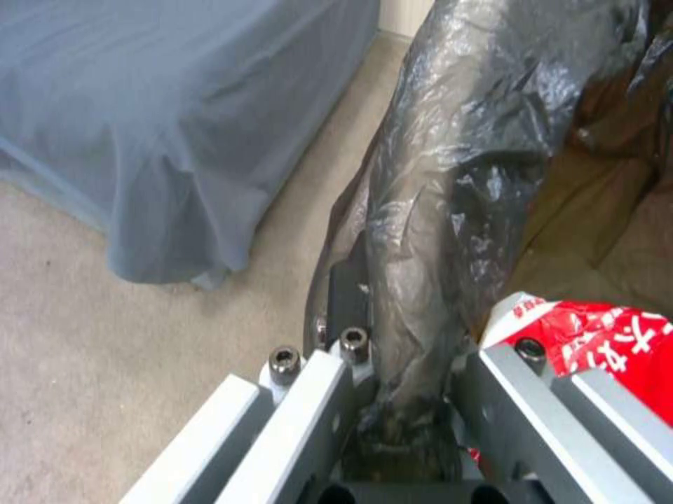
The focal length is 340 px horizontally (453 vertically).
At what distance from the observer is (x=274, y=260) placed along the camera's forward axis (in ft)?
1.981

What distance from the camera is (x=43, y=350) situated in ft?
1.719

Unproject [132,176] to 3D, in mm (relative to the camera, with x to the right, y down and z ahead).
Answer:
(-204, -61, 344)

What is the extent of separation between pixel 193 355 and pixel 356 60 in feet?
1.769

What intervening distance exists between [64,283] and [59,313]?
0.049 metres

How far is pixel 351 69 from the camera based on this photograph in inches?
28.15

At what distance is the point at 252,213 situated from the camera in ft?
1.517

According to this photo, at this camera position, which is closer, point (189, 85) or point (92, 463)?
point (189, 85)

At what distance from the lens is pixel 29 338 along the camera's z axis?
1.751ft

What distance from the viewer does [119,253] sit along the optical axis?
0.377 meters

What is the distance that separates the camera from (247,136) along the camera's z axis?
17.09 inches

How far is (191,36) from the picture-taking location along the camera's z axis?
387mm

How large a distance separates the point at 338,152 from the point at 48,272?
55.9 cm

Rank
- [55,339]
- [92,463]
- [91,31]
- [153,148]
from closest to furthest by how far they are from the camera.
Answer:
[153,148] → [91,31] → [92,463] → [55,339]

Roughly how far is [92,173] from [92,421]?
267mm

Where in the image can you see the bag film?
(449, 174)

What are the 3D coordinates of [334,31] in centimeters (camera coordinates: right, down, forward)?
(-0.3, -29.2, 59.1)

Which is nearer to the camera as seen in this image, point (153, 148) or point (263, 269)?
point (153, 148)
